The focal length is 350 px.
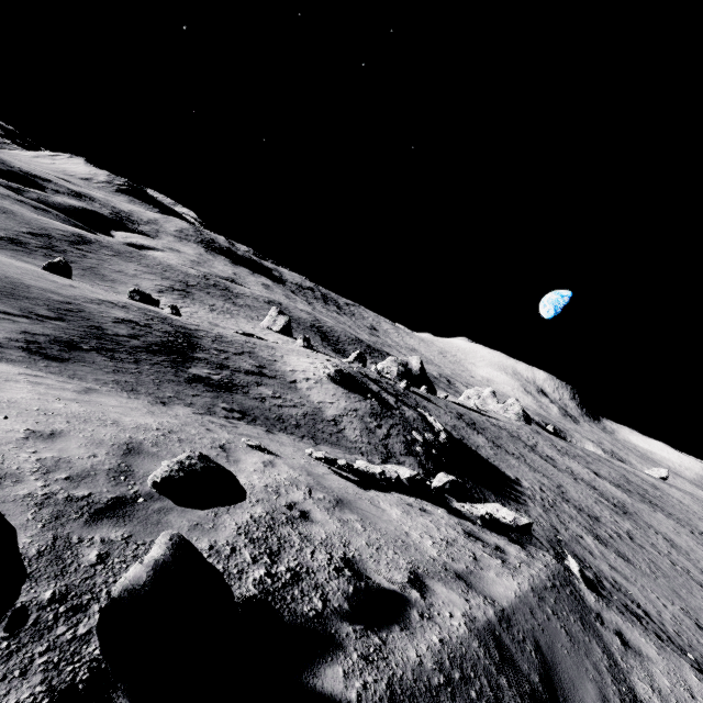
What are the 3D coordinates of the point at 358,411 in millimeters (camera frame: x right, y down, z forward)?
(525, 4404, 25859)

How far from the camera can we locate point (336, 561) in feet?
16.0

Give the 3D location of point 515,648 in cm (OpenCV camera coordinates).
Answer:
(217, 393, 465)

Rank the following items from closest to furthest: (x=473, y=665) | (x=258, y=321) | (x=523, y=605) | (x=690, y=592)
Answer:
(x=473, y=665) < (x=523, y=605) < (x=690, y=592) < (x=258, y=321)

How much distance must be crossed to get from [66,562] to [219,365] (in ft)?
57.1

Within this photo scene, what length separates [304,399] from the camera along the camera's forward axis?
2267cm

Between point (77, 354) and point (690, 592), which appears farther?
point (690, 592)

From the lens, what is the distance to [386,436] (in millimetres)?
24484

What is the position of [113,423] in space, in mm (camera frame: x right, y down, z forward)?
(-4443, 1344, 6566)

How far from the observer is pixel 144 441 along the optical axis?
642cm

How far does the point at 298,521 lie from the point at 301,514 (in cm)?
29

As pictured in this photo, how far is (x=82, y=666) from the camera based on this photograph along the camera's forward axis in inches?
95.0

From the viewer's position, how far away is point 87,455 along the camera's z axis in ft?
16.7

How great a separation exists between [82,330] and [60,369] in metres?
5.67

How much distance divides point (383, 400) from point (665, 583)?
25381mm

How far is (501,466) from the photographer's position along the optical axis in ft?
125

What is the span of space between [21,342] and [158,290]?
5660 centimetres

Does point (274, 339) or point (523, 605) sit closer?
point (523, 605)

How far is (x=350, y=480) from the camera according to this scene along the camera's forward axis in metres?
10.2

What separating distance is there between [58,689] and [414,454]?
2382cm

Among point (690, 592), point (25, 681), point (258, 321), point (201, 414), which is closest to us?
point (25, 681)

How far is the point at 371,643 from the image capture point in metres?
3.58

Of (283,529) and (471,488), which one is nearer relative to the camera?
(283,529)
